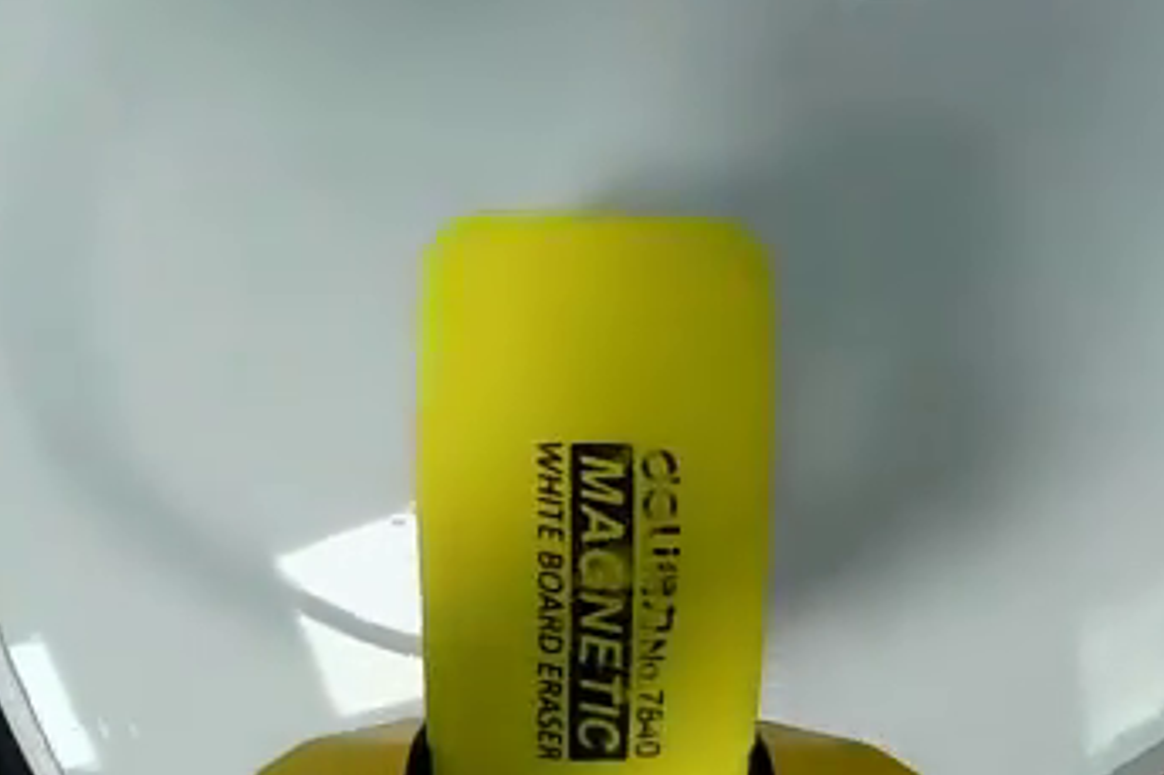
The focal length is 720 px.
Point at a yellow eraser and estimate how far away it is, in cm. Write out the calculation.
Pixel: (597, 346)
Endpoints: (424, 570), (766, 570)
Size in the image = 766 - 424 = 342 px
Real size ~ 4.3 cm
Distance = focal length * real size / size in the image = 720 * 4.3 / 342 = 9.1 cm
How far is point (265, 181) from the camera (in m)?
0.157
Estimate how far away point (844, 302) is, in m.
0.155
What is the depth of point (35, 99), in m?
0.157
